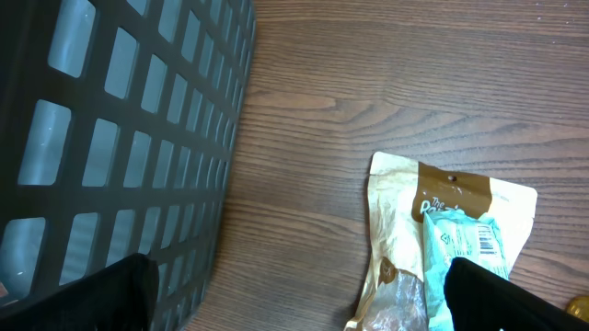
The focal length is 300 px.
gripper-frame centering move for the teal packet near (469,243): 0.145 metres to the right, then 0.093 metres down
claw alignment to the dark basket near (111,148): 0.071 metres to the left, then 0.027 metres up
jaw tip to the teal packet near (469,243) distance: 0.211 metres
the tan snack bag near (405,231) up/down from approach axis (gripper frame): 0.093 metres down
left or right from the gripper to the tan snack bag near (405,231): right
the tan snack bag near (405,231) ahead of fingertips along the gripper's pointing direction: 0.138 metres
